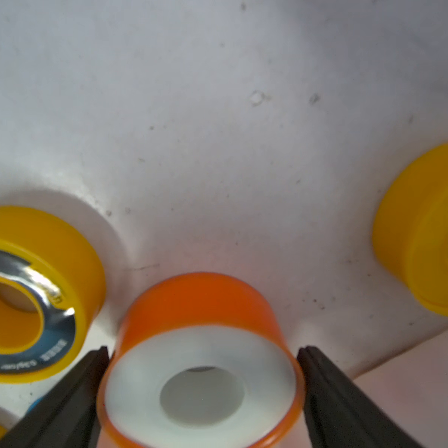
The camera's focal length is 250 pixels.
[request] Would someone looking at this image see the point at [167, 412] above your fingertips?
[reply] No.
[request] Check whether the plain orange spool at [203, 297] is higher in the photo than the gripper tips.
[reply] Yes.
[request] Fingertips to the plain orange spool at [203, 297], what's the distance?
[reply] Around 27 millimeters to the plain orange spool at [203, 297].
